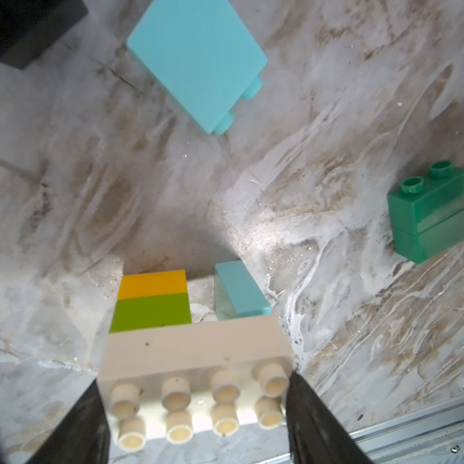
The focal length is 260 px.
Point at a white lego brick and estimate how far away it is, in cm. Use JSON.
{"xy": [158, 363], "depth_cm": 8.3}
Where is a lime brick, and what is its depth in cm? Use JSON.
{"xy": [163, 310], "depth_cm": 10.6}
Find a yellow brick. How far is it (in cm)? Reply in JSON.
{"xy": [153, 284], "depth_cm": 12.0}
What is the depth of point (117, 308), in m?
0.108
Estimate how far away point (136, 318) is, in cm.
10.3
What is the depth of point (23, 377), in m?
0.146
